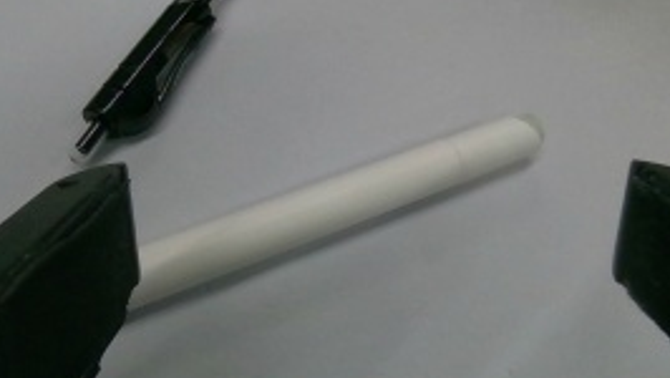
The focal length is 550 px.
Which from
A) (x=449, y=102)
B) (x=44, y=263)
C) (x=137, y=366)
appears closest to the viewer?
(x=44, y=263)

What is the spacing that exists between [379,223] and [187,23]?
0.079m

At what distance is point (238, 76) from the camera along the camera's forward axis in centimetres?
16.0

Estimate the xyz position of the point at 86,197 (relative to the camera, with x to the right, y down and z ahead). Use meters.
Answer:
(-0.035, 0.001, 0.076)

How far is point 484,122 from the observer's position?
0.164 meters

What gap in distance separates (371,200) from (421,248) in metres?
0.018

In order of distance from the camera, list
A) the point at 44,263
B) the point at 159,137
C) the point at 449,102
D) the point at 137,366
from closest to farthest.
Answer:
the point at 44,263 → the point at 137,366 → the point at 159,137 → the point at 449,102

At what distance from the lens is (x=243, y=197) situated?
141mm

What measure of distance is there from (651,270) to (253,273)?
3.28 inches

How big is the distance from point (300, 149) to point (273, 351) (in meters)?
0.054

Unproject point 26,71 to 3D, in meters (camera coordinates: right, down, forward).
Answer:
(-0.088, -0.033, 0.151)

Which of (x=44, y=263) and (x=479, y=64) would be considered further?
(x=479, y=64)

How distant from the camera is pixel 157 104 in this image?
0.145 m

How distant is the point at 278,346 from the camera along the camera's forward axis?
0.409ft

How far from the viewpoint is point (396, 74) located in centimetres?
16.9

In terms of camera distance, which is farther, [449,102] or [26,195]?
[449,102]

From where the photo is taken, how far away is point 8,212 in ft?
0.424

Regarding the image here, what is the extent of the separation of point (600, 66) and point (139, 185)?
0.151 m

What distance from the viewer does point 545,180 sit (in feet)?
0.515

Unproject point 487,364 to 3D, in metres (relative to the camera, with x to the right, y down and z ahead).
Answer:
(0.035, 0.040, 0.129)

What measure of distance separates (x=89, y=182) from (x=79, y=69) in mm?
90

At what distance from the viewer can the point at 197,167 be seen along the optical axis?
14.4 centimetres
